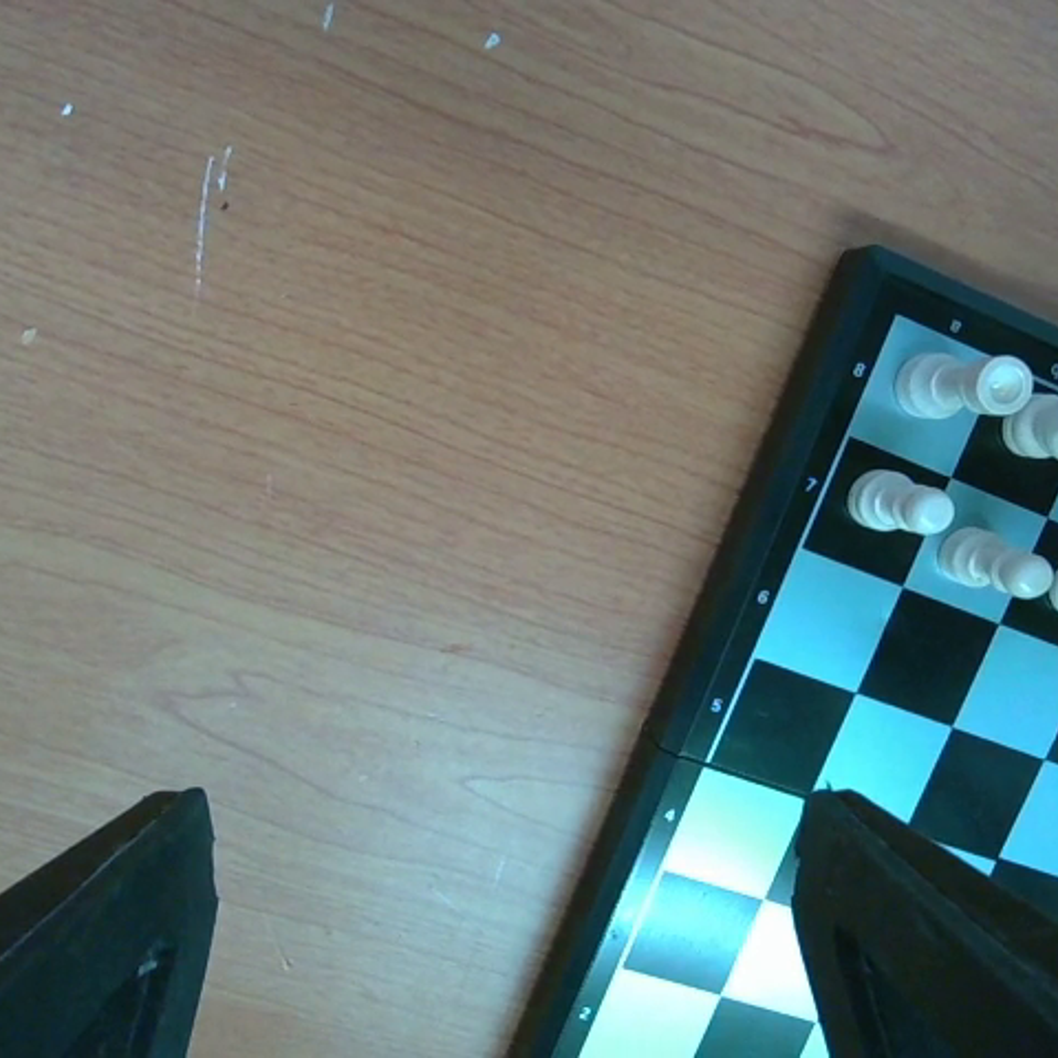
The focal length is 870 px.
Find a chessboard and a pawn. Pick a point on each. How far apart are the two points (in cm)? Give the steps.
Chessboard: at (1017, 728), depth ~ 24.2 cm
Pawn: at (889, 501), depth ~ 21.1 cm
Difference in the image plane ~ 8.1 cm
Depth difference = 24.2 - 21.1 = 3.1 cm
Distance = sqrt(difference in the image plane**2 + depth difference**2) = sqrt(8.1**2 + 3.1**2) = 8.7 cm
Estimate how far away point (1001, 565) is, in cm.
21.1
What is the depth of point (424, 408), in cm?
22.5
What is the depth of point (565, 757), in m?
0.245
